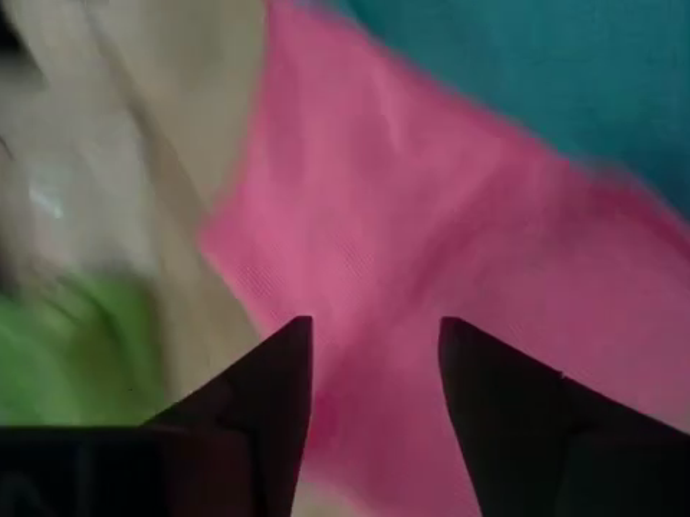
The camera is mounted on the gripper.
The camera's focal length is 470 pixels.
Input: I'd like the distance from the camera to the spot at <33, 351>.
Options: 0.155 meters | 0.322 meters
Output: 0.322 meters
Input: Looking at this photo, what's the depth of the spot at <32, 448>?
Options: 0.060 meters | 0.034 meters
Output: 0.034 meters
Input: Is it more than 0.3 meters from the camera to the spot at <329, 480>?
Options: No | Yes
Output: No
